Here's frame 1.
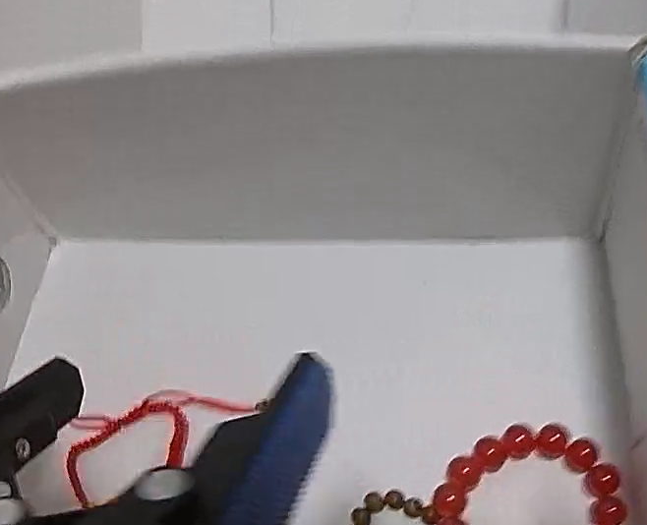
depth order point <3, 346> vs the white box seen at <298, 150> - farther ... point <3, 346>
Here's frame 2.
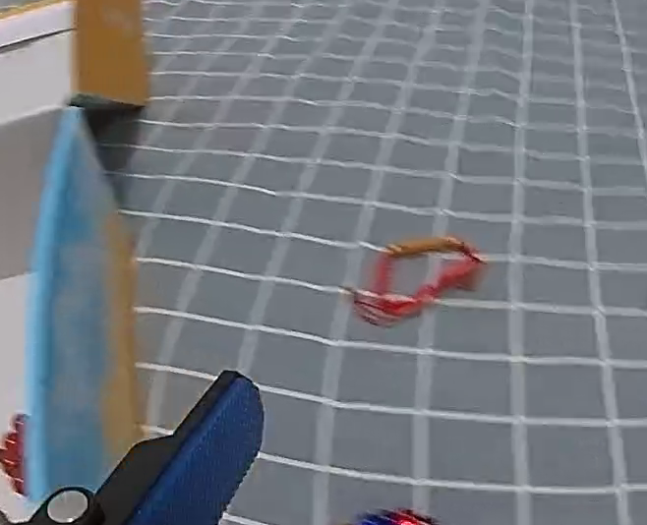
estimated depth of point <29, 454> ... 18.8 centimeters
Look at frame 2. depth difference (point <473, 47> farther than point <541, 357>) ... 21.7 centimeters
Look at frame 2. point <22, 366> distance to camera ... 34.6 centimeters
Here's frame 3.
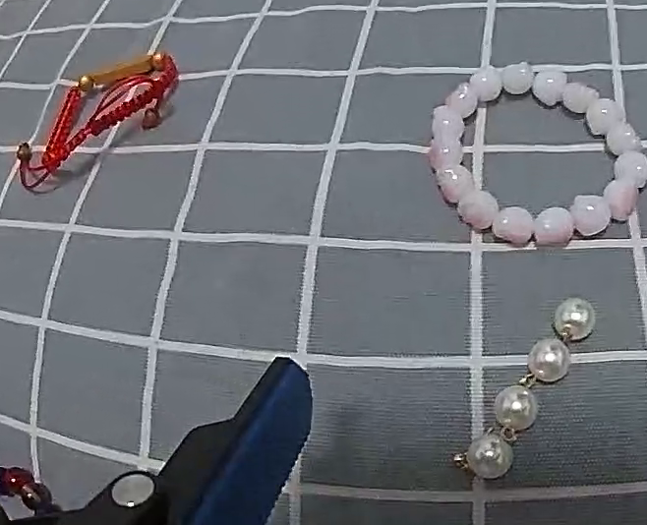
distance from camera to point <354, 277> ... 17.8 centimeters
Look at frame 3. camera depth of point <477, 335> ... 16.1 centimeters
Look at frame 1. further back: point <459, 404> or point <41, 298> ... point <41, 298>
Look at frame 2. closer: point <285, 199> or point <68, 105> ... point <68, 105>
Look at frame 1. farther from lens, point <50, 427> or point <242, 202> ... point <242, 202>
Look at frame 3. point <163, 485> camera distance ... 8.5 centimeters
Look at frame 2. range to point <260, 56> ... 54.4 centimeters
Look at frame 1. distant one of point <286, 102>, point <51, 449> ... point <51, 449>
